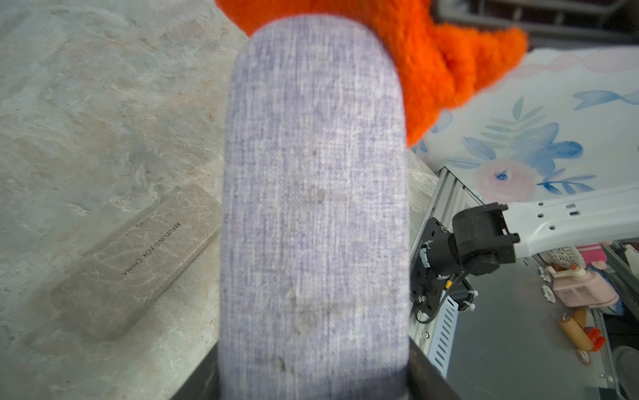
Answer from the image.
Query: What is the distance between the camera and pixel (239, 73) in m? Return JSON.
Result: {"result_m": 0.070}
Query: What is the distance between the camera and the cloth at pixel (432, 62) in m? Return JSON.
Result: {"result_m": 0.071}
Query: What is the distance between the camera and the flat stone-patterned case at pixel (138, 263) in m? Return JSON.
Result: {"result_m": 0.228}
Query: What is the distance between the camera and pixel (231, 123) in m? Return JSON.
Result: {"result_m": 0.068}
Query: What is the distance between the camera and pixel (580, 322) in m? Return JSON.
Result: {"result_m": 0.536}
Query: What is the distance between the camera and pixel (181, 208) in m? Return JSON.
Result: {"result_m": 0.268}
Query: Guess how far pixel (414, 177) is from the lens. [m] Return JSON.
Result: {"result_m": 0.550}
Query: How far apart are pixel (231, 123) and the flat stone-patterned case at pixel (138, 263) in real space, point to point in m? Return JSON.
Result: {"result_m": 0.236}
